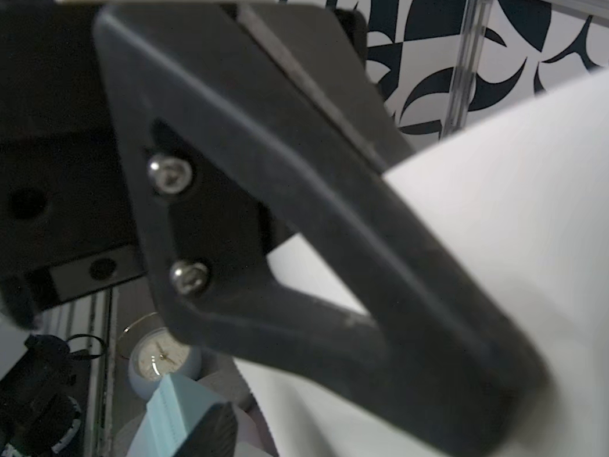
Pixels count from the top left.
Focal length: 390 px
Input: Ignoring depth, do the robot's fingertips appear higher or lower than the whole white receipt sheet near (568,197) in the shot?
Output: In the shot, the robot's fingertips appear lower than the whole white receipt sheet near (568,197).
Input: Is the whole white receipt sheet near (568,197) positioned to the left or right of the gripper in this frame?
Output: For the whole white receipt sheet near (568,197), it's right.
